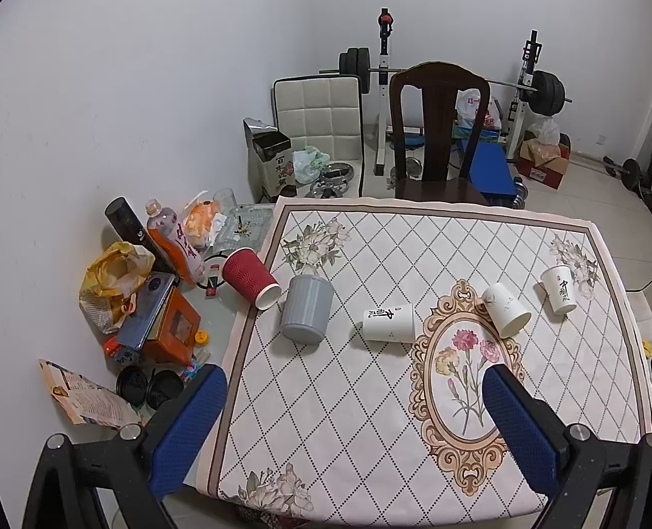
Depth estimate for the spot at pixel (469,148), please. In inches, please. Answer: Close to 46.8 in.
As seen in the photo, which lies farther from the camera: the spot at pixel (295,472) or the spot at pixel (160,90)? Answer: Farther: the spot at pixel (160,90)
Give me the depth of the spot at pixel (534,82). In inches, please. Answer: The camera is 56.3 in from the spot at pixel (534,82).
